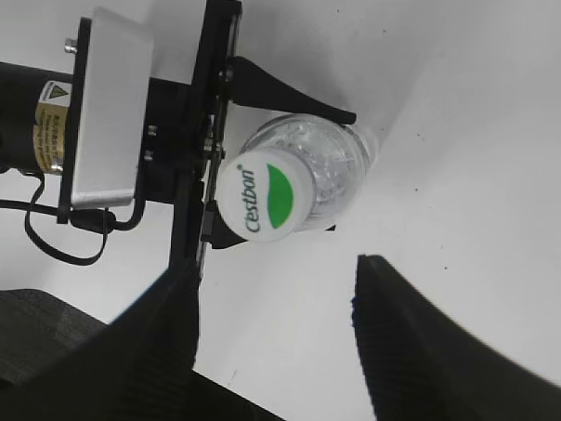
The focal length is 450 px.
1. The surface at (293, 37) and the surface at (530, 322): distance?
Approximately 24.6cm
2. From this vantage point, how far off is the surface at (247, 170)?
Approximately 14.5cm
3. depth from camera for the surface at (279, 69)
Approximately 31.3cm
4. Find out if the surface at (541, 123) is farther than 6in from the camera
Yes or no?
Yes
